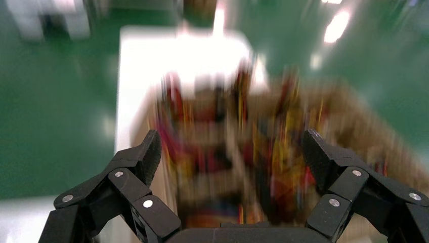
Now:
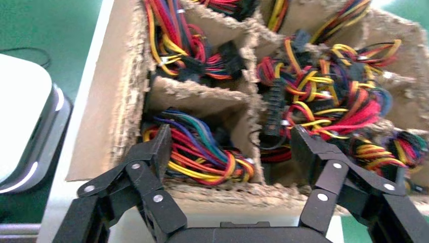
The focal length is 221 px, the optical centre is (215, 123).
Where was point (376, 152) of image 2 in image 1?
hidden
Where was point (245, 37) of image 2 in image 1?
[224, 115]
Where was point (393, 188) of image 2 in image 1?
on the gripper
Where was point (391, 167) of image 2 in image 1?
hidden
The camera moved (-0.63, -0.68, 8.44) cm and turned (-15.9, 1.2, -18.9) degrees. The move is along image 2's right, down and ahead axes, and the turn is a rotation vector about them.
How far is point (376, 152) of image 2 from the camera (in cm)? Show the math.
Same point in image 1: hidden, so can't triangulate
Depth by eye ~ 22.2 cm
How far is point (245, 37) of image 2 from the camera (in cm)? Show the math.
Same point in image 1: (224, 115)
Lens distortion: small
Without the rotation = (224, 115) rotated by (15.9, -1.2, 18.9) degrees = (232, 55)
Shift in y = 55 - 37 = 18 px
Pixels from centre = 55 - 123 = -68 px
Depth = (focal length * move down - pixels from centre * move ahead) / shift = (221 * (-0.68) - (-68) * 8.44) / 18 = (-150.28 - (-573.92)) / 18 = 423.64 / 18 = 23.5 cm
